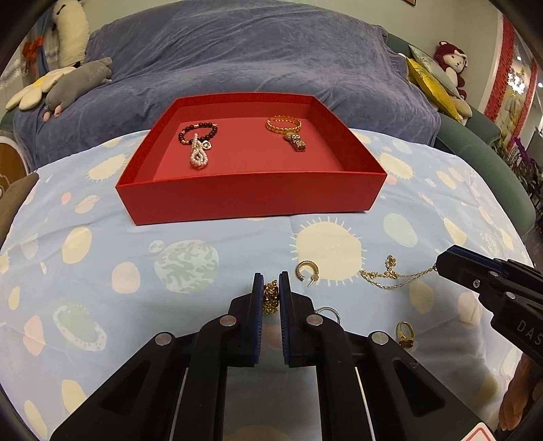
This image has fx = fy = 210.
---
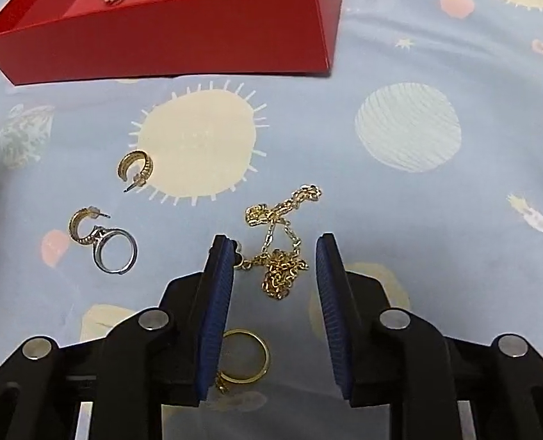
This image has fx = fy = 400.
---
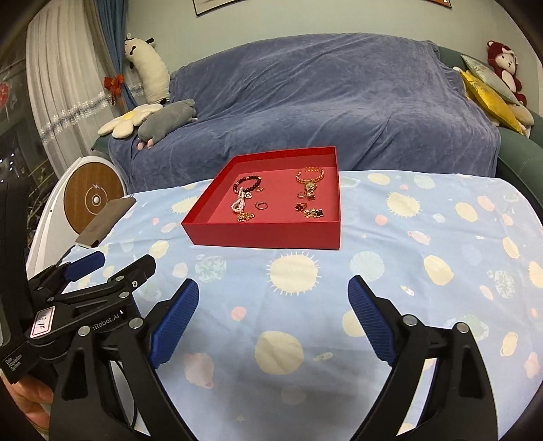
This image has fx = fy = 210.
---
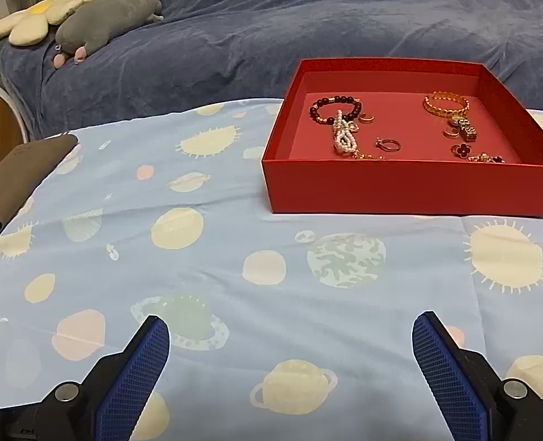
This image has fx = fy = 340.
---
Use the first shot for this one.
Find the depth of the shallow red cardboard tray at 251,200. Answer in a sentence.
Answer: The distance from the camera to the shallow red cardboard tray at 251,200 is 171 millimetres.
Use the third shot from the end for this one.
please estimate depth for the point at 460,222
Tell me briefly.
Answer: The depth at the point at 460,222 is 135 millimetres.
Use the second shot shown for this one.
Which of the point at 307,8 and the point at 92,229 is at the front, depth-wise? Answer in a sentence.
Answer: Looking at the point at 307,8 and the point at 92,229, the camera sits closer to the point at 307,8.
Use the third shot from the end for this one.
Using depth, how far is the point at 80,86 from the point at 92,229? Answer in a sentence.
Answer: The straight-line distance between the point at 80,86 and the point at 92,229 is 105 millimetres.
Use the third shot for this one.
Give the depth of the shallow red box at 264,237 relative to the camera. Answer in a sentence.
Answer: Looking through the camera, the shallow red box at 264,237 is about 285 millimetres away.
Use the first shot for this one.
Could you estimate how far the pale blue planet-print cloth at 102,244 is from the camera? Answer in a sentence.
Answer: The camera is separated from the pale blue planet-print cloth at 102,244 by 151 millimetres.
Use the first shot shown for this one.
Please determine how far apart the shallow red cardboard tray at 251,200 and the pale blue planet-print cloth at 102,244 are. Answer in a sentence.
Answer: Going straight from the shallow red cardboard tray at 251,200 to the pale blue planet-print cloth at 102,244 covers 151 millimetres.
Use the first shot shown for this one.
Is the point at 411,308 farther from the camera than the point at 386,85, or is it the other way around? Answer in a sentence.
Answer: Measured from the camera, the farther of the point at 411,308 and the point at 386,85 is the point at 386,85.
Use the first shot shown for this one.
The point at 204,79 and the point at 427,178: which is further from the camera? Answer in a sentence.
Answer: Between the point at 427,178 and the point at 204,79, the one that lies farther from the camera is the point at 204,79.
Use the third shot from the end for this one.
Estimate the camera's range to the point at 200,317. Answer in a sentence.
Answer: The picture puts the point at 200,317 at a depth of 88 millimetres.
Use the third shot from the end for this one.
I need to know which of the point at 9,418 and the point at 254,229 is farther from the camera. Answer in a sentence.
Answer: For the point at 9,418 versus the point at 254,229, the deeper object is the point at 254,229.
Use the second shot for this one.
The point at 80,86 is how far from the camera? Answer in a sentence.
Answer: Relative to the camera, the point at 80,86 sits at a depth of 214 millimetres.
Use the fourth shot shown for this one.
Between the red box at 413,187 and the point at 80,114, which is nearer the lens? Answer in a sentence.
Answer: Of the point at 80,114 and the red box at 413,187, the shallower in depth is the red box at 413,187.
